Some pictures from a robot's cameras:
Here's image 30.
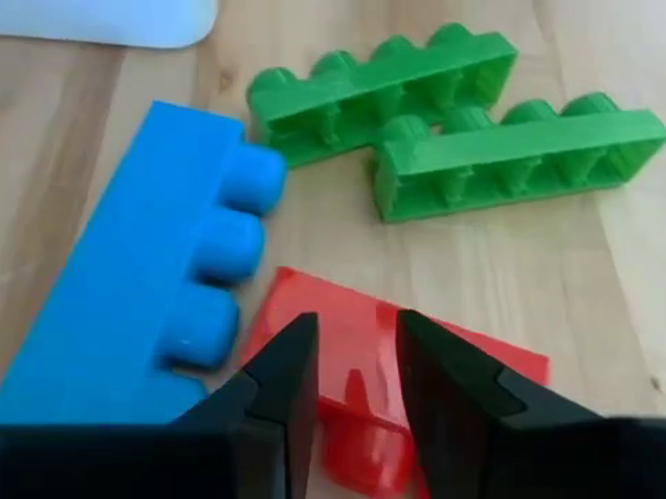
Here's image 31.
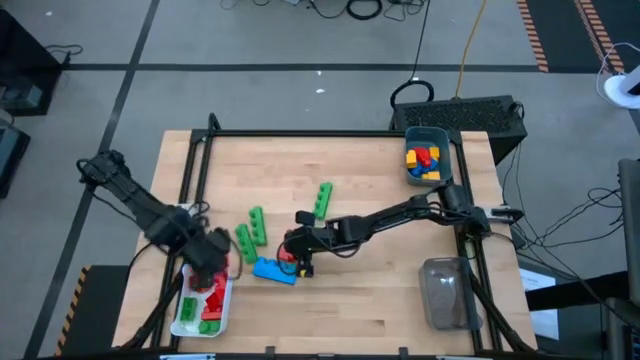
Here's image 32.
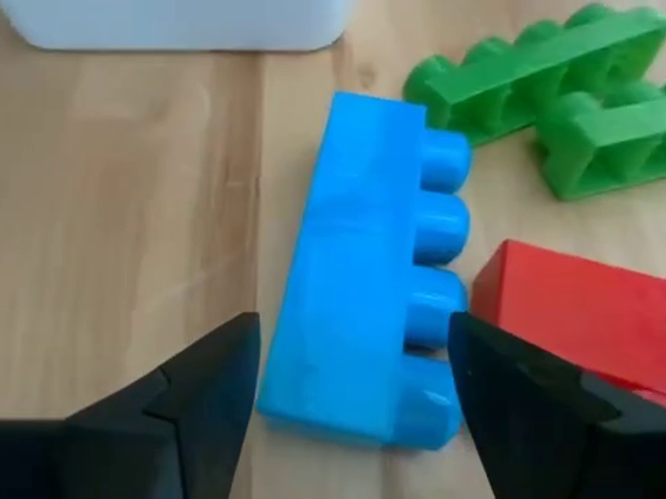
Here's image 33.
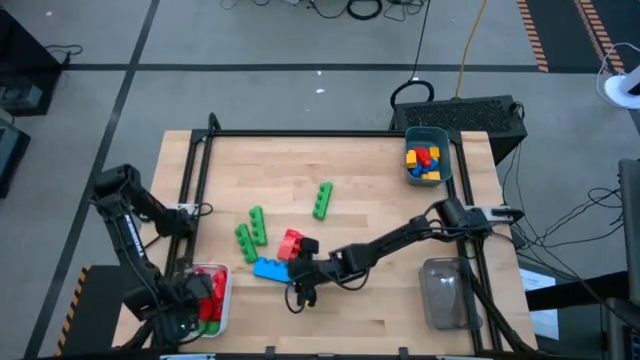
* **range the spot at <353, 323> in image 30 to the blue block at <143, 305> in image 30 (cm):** 6.7
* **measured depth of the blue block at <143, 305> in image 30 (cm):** 13.9
